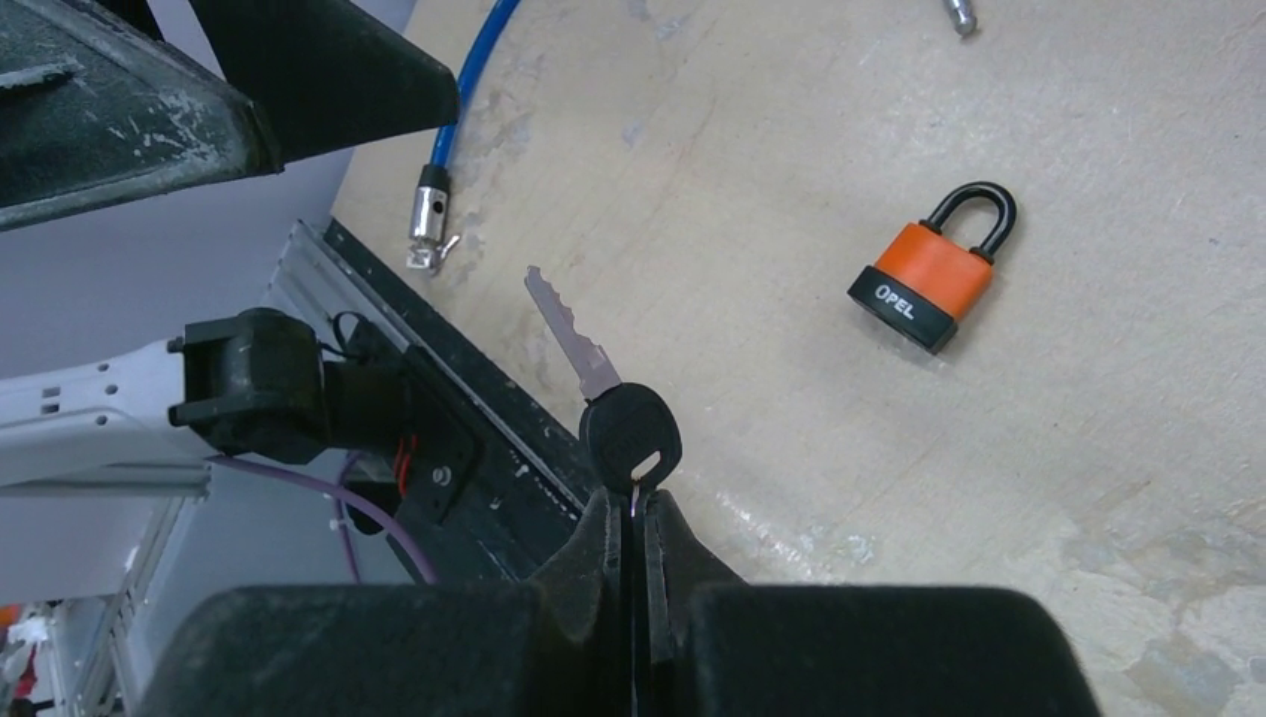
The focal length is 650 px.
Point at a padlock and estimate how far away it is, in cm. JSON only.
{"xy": [920, 287], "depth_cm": 27.1}
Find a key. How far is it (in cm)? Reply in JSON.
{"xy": [630, 436], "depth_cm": 13.9}
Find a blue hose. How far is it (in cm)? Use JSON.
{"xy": [481, 51], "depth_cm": 51.5}
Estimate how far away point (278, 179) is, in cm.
63.9
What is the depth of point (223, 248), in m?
0.638
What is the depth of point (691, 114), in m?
0.384
